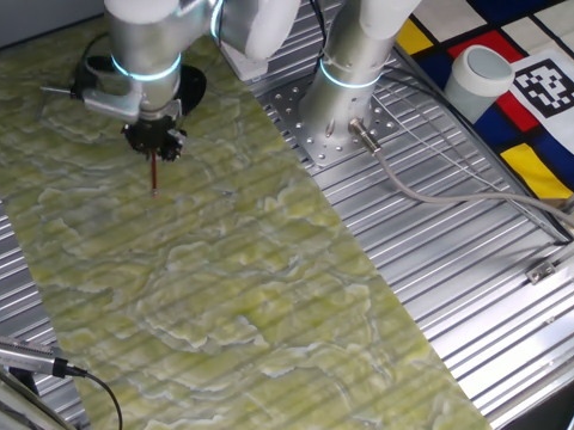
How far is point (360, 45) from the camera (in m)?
0.985
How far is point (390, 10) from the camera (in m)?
0.902
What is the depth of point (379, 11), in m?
0.898
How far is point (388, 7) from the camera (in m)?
0.895
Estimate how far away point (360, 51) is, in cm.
99.7
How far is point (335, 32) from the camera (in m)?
1.012
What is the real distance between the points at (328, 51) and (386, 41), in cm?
11.6
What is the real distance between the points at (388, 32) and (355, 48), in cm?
6.1
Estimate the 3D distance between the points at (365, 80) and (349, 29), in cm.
12.8
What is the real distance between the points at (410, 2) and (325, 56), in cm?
20.1
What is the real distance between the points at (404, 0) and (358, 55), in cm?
13.4
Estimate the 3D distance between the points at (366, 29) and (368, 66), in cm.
9.6
